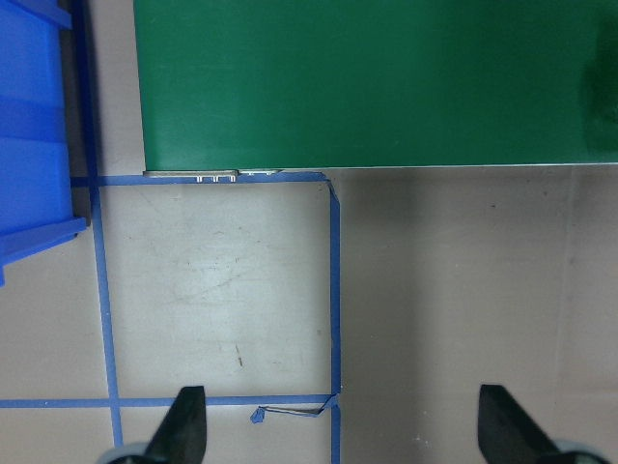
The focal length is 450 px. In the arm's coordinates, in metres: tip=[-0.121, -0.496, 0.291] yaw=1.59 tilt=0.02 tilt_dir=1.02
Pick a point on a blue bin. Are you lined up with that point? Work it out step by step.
Blue bin: pixel (37, 221)
Going straight down, the gripper lands at: (322, 254)
Offset right in the picture ≈ -0.247 m
Offset up in the picture ≈ 0.046 m
Picture right, in the arm's axes = (cos(yaw), sin(yaw)) = (cos(1.59), sin(1.59)) = (-0.019, 1.000)
Picture up, in the arm's axes = (-sin(yaw), cos(yaw)) = (-1.000, -0.019)
Move = offset right · picture right + offset up · picture up = -0.247 · (-0.019, 1.000) + 0.046 · (-1.000, -0.019) = (-0.041, -0.248) m
Target = tip + move = (-0.121, -0.496) + (-0.041, -0.248) = (-0.162, -0.744) m
Length of the move = √((-0.041)² + (-0.248)²) = 0.251 m
Lined up (within 0.02 m)? 0.251 ≥ 0.02, so no
